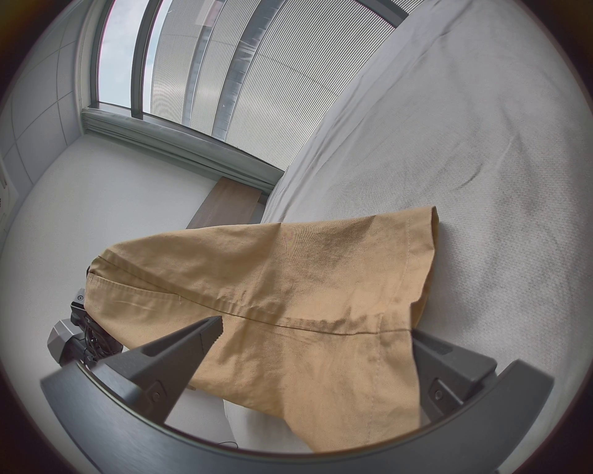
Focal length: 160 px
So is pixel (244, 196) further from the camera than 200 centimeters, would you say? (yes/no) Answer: No.
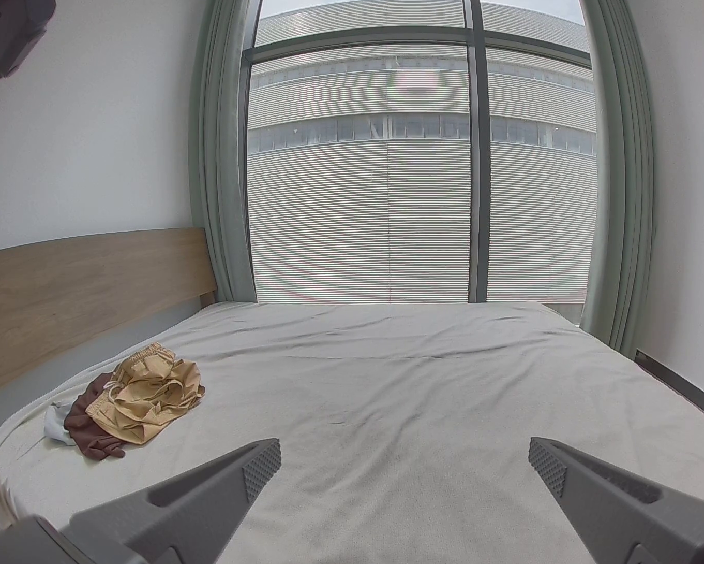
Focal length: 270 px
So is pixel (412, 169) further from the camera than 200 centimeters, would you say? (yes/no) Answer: No.
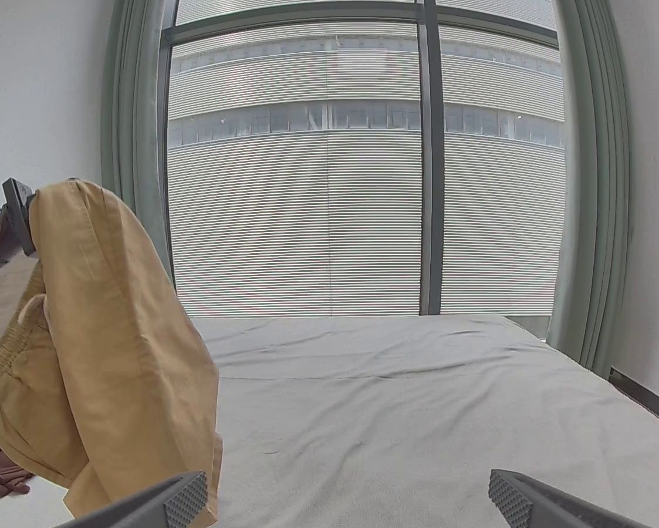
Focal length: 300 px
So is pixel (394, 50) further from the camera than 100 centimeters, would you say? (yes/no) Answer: Yes.
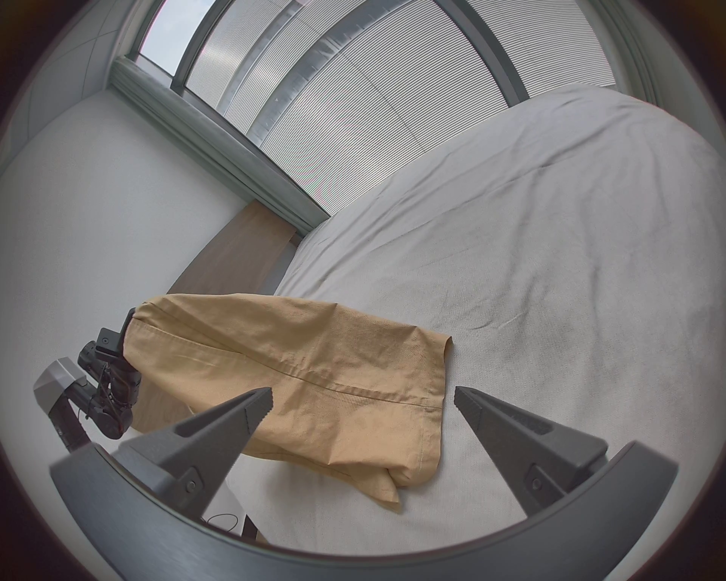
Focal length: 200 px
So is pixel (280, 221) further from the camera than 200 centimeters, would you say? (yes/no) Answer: No.
